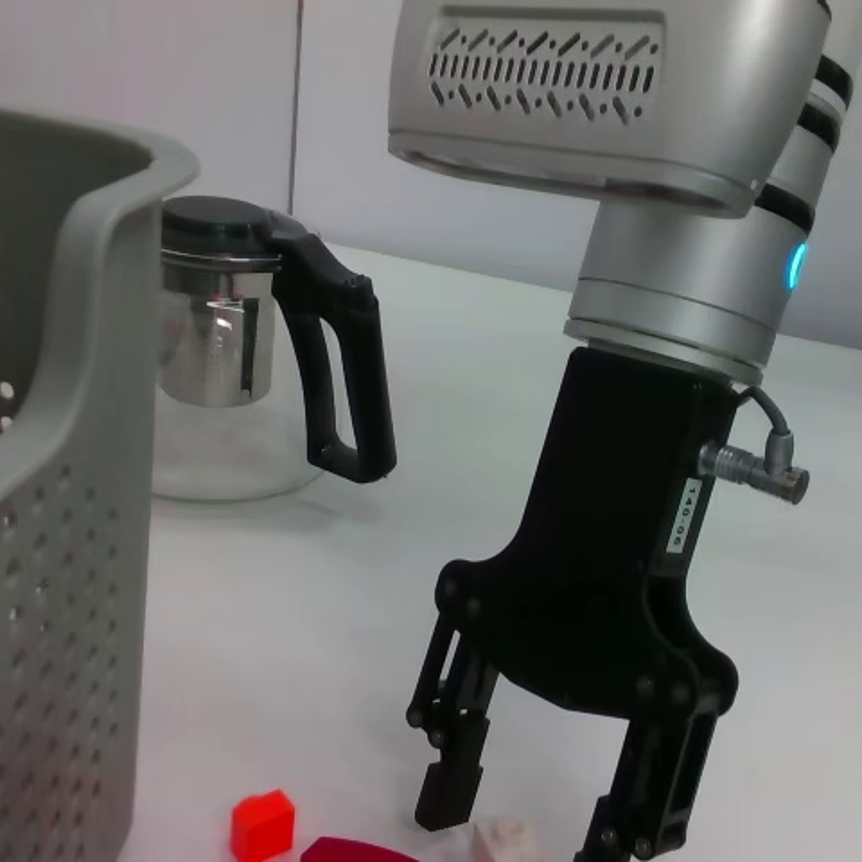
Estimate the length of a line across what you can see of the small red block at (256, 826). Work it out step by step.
Actual size ≈ 1.7 cm
Endpoints: (232, 826), (293, 826)
Size in the image = 293 - 232 = 61 px
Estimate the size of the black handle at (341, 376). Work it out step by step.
Actual size ≈ 11.1 cm
Endpoints: (312, 234), (364, 481)
Size in the image = sqrt((364 - 312)^2 + (481 - 234)^2) = 252 px
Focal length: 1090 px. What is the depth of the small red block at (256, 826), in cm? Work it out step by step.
Depth = focal length * actual size / size in the image = 1090 * 1.7 / 61 = 30.4 cm
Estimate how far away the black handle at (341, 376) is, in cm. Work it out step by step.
Depth = focal length * actual size / size in the image = 1090 * 11.1 / 252 = 48.0 cm
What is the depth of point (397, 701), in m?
0.392
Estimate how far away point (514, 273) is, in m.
0.898
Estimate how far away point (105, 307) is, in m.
0.206
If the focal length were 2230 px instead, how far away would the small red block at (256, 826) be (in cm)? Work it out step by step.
Depth = focal length * actual size / size in the image = 2230 * 1.7 / 61 = 62.1 cm
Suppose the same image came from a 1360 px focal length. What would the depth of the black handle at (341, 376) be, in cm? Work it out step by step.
Depth = focal length * actual size / size in the image = 1360 * 11.1 / 252 = 59.9 cm
